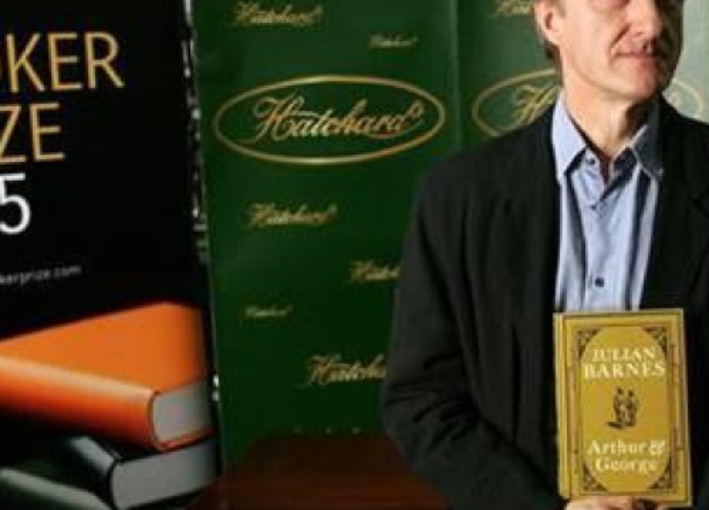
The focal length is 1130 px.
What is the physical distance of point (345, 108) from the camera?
270cm

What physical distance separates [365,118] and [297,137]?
6.7 inches

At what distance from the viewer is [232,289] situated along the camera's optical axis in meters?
2.77

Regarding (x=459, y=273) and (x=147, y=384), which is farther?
(x=147, y=384)

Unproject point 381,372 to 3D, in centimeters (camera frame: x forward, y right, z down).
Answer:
(279, 7, 29)

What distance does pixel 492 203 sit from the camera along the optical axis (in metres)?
1.31

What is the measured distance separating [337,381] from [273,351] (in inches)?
6.9

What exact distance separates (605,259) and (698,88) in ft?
4.81

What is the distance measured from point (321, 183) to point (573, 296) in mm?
1512

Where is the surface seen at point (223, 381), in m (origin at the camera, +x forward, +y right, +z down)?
(2.80, -0.32, 0.31)

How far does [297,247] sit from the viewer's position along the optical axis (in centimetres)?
275

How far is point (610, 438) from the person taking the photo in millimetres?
1222

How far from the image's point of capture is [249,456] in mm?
2513

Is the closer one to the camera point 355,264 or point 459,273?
point 459,273

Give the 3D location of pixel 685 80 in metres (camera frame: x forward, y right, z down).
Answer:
(2.59, 0.77, -0.40)

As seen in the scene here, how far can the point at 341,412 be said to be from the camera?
280 cm

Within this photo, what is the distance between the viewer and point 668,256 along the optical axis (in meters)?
1.23

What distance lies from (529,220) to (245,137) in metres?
1.52

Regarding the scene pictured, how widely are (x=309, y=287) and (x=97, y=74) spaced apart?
726mm

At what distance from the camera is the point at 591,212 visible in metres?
1.29

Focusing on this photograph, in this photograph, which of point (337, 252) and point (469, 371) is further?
point (337, 252)
